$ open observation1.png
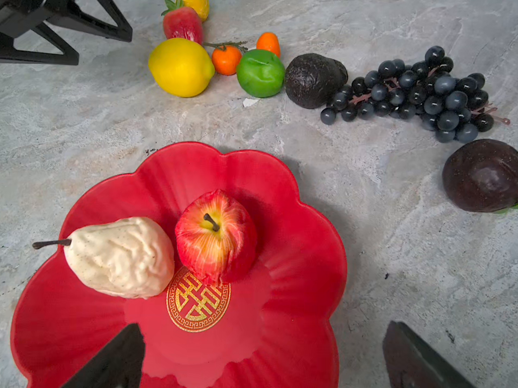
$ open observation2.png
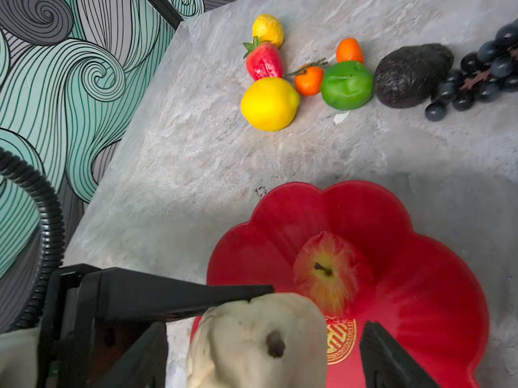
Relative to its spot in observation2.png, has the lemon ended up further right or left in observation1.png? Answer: Left.
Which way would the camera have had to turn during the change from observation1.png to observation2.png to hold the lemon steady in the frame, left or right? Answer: Right.
